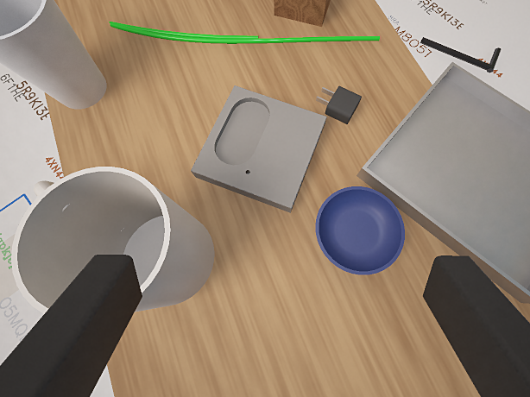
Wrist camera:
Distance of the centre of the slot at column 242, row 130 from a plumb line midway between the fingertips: 6 inches
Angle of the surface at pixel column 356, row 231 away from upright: 90°
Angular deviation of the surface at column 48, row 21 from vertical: 6°
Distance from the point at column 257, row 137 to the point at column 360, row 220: 5 inches
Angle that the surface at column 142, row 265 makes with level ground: 0°
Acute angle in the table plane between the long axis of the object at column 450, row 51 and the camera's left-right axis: 29°
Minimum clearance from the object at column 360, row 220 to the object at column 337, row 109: 3 inches
